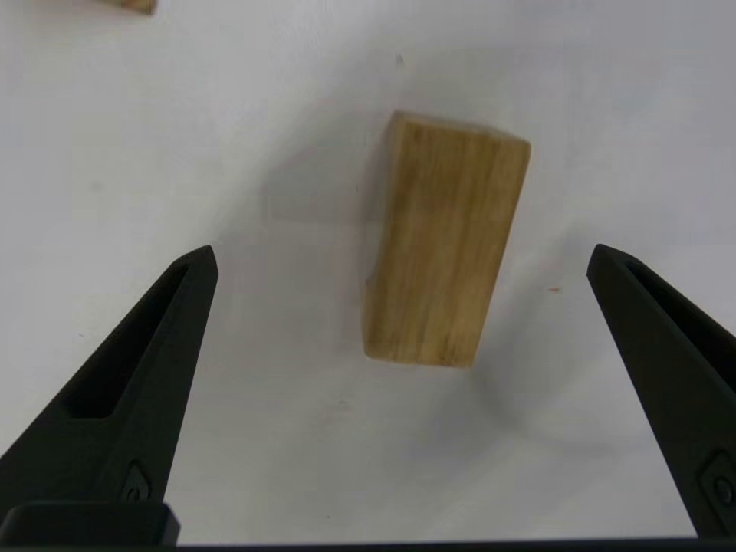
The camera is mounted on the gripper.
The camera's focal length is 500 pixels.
Input: What's the range from the camera to the point at <352, 100>? Measure in metres. Answer in JSON.
Output: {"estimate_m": 0.135}
Input: The point at <352, 100> from the arched block seen at <445, 247>, distance? Measure in metres. Answer in JSON.
Output: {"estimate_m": 0.049}
Input: Which is closest to the camera between the arched block seen at <445, 247> and the point at <611, 188>? Answer in JSON.
Output: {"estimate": "arched block seen at <445, 247>"}
